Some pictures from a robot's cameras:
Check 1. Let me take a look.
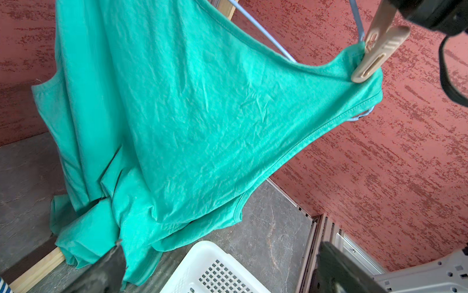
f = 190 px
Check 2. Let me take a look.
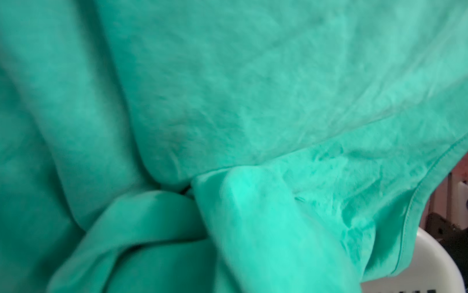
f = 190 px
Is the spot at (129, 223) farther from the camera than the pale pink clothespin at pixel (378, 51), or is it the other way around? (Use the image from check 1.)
the spot at (129, 223)
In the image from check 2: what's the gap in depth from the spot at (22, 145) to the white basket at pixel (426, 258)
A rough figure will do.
162 millimetres
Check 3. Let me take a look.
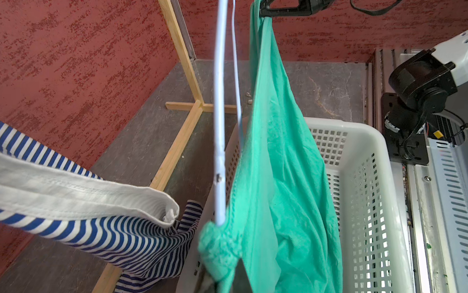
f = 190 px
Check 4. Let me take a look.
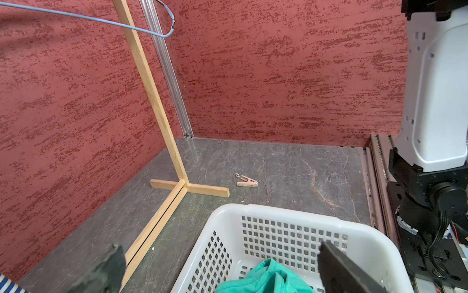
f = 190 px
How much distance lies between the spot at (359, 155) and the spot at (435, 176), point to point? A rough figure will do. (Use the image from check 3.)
154 millimetres
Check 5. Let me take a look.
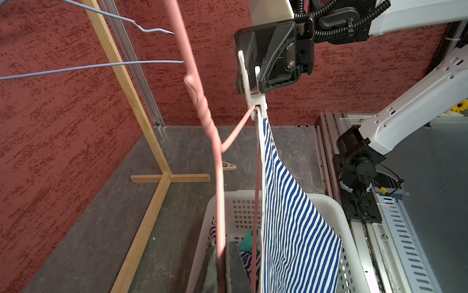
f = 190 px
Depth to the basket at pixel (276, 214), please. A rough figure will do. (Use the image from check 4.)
330 millimetres
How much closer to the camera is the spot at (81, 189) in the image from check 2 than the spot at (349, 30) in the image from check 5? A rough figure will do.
210 millimetres
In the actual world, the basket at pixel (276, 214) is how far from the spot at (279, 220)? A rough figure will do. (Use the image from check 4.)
10 millimetres
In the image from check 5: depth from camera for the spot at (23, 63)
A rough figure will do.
430 millimetres
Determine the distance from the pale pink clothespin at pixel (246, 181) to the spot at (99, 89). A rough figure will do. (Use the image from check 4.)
518 millimetres
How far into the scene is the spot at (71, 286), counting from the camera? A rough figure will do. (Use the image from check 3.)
381 millimetres
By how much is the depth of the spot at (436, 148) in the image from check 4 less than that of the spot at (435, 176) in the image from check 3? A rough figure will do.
123 millimetres
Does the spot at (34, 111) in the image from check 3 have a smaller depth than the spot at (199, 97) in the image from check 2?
no
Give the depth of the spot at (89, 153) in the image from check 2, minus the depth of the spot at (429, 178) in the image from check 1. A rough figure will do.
-494 millimetres
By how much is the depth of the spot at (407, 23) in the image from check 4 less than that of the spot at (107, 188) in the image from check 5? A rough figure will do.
397 millimetres
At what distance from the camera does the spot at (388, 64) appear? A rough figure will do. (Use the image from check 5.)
625 millimetres
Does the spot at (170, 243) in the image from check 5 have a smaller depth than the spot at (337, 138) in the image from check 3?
no
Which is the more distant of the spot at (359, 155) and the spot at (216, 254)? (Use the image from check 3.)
the spot at (359, 155)
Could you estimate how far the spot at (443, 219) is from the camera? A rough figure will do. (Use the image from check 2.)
390 millimetres
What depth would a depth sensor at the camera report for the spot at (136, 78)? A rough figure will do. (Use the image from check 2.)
54 millimetres
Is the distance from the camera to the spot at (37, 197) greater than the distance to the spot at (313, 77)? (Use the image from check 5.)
no
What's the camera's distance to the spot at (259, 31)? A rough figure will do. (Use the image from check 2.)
54 millimetres
